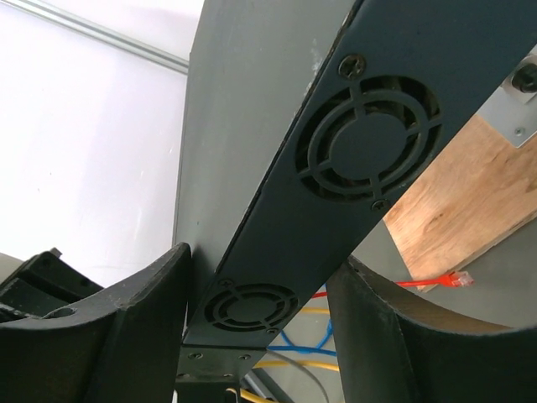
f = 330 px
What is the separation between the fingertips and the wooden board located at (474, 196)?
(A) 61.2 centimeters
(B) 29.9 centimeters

(B) 29.9 centimeters

